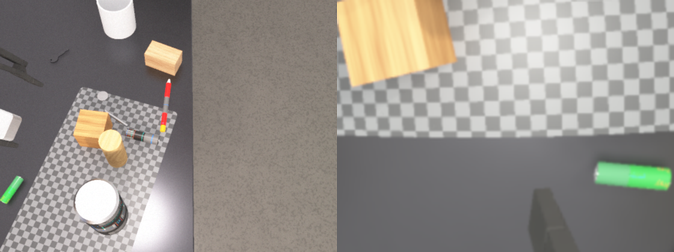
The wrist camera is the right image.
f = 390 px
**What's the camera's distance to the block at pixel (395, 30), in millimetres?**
210 millimetres.

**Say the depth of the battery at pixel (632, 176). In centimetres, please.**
24.6 centimetres.

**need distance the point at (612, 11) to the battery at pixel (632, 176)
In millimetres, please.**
106 millimetres.

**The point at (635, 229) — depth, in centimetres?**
26.8 centimetres.

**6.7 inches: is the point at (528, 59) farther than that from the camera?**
Yes.

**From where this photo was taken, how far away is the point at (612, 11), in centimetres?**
23.8 centimetres.

